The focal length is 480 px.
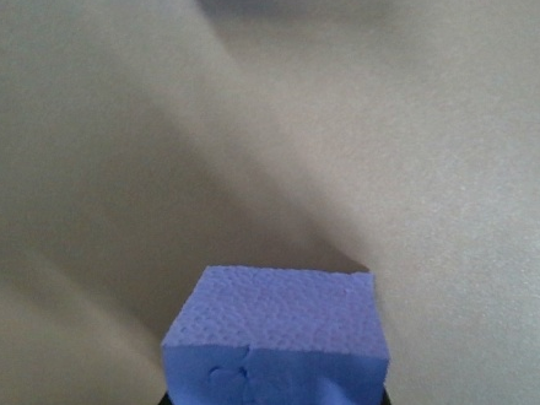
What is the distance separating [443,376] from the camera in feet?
0.58

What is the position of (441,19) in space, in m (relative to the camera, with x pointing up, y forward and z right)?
(0.059, 0.151, 0.055)

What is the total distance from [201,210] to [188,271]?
0.02 metres

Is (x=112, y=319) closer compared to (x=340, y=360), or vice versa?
(x=340, y=360)

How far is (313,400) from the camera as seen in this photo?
114 mm

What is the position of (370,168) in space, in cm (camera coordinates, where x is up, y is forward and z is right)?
(1.2, 16.3, 3.5)

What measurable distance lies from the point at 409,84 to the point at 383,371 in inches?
3.67

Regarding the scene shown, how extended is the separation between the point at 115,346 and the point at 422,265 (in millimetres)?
122

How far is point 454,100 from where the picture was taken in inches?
6.12

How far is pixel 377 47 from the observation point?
0.507 feet

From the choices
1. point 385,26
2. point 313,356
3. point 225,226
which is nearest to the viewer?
point 313,356

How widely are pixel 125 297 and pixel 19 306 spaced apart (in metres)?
0.04

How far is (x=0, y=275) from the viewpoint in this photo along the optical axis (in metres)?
0.19

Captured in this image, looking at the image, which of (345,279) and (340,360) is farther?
(345,279)

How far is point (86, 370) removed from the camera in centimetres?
19.2

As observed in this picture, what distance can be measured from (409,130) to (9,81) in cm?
13.6

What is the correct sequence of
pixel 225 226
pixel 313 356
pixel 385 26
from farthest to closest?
pixel 225 226
pixel 385 26
pixel 313 356

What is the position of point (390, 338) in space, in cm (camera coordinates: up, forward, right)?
(-5.2, 17.7, 4.6)

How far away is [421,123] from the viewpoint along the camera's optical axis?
158 mm

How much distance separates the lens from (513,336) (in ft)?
0.56

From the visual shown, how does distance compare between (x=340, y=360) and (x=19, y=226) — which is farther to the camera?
(x=19, y=226)

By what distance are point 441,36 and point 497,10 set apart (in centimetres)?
1.9

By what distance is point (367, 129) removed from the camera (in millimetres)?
161
